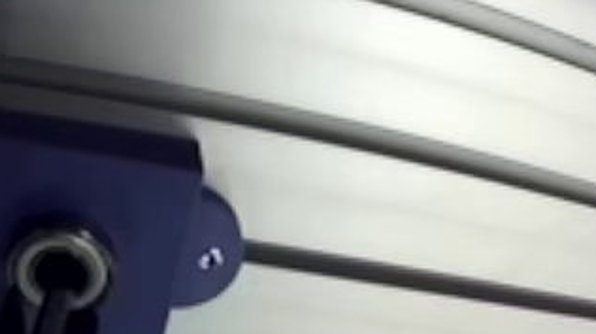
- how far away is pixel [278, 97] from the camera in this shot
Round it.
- I'd estimate 0.23 metres.
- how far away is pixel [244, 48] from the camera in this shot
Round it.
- I'd estimate 0.22 metres.
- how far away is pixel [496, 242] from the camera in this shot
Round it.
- I'd estimate 0.27 metres.
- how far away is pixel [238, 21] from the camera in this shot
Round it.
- I'd estimate 0.22 metres.
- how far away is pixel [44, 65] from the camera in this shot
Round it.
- I'd estimate 0.22 metres.
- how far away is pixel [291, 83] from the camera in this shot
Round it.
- I'd estimate 0.23 metres.
